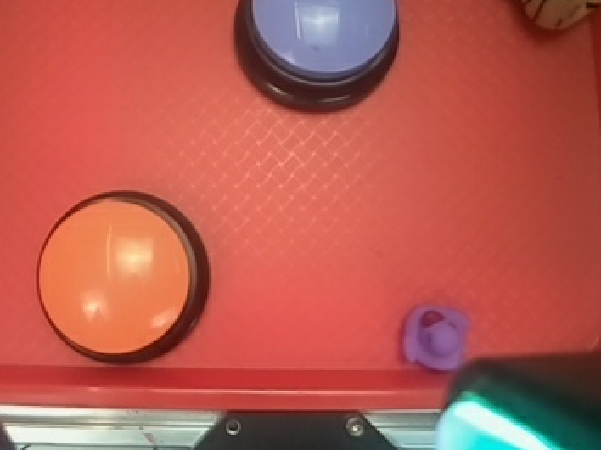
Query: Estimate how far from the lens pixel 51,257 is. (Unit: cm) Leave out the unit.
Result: 24.4
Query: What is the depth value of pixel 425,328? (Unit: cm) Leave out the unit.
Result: 29.0
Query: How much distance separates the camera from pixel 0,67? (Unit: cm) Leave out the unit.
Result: 28.9
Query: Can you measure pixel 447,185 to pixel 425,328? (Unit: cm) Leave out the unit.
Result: 7.6
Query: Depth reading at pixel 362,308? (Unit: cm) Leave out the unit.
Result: 29.2
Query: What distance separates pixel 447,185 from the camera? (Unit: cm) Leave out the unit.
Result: 30.6
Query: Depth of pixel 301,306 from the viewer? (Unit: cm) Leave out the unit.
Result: 28.9
